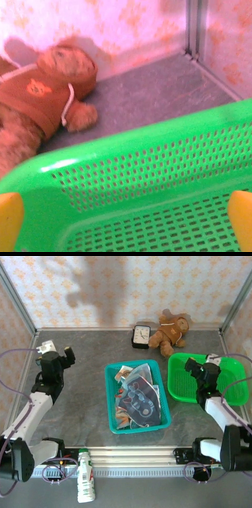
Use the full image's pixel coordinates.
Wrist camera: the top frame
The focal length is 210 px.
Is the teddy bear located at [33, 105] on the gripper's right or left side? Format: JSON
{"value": "left"}
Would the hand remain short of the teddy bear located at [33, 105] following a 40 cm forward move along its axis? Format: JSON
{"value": false}
